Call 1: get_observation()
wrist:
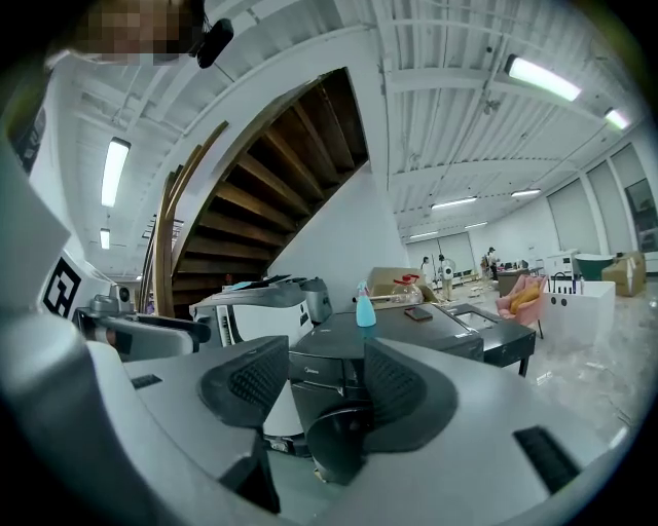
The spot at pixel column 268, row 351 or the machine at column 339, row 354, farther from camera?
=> The machine at column 339, row 354.
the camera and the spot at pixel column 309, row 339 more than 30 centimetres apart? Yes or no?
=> Yes.
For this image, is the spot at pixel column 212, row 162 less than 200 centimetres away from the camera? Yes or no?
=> Yes.
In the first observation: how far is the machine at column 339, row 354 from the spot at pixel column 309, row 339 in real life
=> 19.5 centimetres.
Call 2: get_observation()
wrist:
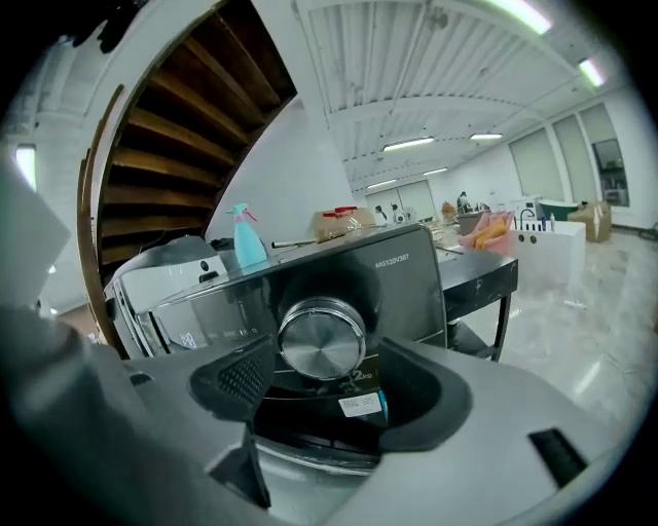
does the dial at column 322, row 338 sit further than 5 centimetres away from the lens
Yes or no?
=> Yes.
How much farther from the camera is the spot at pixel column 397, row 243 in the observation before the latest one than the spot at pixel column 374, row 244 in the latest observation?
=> 221.6 centimetres.
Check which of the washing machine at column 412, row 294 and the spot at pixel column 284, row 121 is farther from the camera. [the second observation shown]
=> The spot at pixel column 284, row 121.
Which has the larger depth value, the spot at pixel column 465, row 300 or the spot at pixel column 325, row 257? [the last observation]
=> The spot at pixel column 465, row 300.
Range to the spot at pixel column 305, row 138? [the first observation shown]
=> 111.9 centimetres.
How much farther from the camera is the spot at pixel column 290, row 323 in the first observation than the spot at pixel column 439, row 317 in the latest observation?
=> 65.1 centimetres.
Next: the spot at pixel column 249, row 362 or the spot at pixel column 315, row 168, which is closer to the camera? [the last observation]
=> The spot at pixel column 249, row 362.
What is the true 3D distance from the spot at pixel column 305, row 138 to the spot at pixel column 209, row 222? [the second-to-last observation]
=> 107.9 centimetres.
